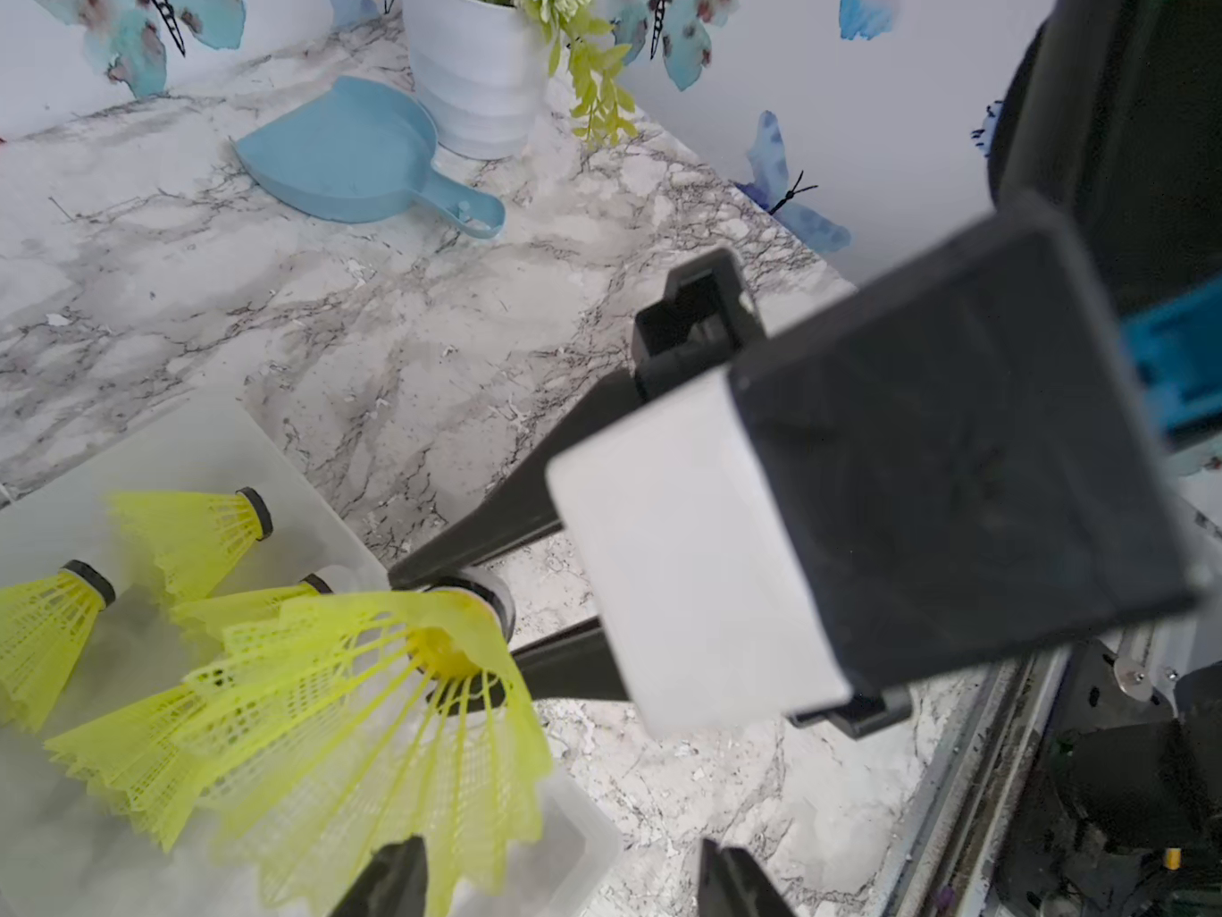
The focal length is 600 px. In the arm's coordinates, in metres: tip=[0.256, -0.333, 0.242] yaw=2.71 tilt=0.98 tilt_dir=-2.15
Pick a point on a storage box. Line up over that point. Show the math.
Storage box: pixel (80, 908)
Going straight down, the gripper lands at: (454, 872)
Gap right in the image ≈ -0.156 m
Gap up in the image ≈ -0.012 m
Image right, in the arm's axes = (cos(yaw), sin(yaw)) = (cos(2.71), sin(2.71)) = (-0.908, 0.418)
Image up, in the arm's axes = (-sin(yaw), cos(yaw)) = (-0.418, -0.908)
Move = gap right × image right + gap up × image up = -0.156 × (-0.908, 0.418) + (-0.012) × (-0.418, -0.908) = (0.147, -0.054) m
Goal = tip + move = (0.256, -0.333) + (0.147, -0.054) = (0.403, -0.387) m
Distance to move = √(0.147² + (-0.054)²) = 0.157 m
Lined up to begin with (within 0.02 m)? 0.157 ≥ 0.02, so no
